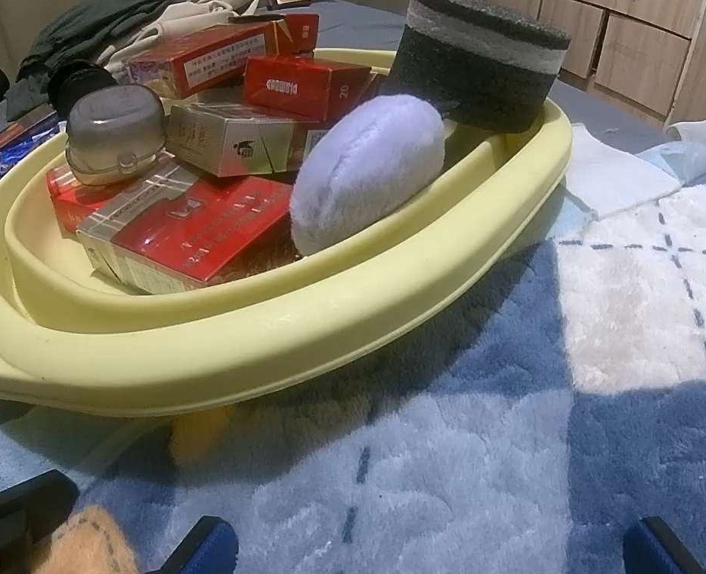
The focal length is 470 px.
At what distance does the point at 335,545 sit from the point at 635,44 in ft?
6.542

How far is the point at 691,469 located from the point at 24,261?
0.785 feet

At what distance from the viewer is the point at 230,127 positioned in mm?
188

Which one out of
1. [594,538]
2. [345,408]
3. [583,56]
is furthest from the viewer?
[583,56]

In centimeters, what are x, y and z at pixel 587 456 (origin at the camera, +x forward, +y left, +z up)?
(10.8, -6.1, -4.2)

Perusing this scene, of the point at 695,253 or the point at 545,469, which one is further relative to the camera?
the point at 695,253

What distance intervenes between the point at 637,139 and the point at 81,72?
45.3cm

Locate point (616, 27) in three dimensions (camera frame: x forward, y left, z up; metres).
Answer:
(1.490, -0.942, 1.107)

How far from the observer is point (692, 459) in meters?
0.102

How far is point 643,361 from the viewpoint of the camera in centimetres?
12.9

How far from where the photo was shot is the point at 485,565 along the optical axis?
0.091 m

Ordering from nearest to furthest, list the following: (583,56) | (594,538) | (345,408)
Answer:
(594,538)
(345,408)
(583,56)

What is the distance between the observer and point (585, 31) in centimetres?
162.7

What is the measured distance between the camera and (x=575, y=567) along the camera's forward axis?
0.087 m

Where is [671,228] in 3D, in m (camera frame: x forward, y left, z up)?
(0.174, -0.134, 0.033)

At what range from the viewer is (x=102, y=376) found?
0.326 ft

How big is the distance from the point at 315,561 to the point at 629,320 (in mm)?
124

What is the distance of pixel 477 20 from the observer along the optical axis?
0.173 m

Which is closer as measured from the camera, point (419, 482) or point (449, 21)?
point (419, 482)

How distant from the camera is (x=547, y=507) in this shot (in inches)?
3.95

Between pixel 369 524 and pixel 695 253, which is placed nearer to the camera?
pixel 369 524

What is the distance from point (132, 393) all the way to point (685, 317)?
0.171 meters

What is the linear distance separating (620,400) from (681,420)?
0.020 meters
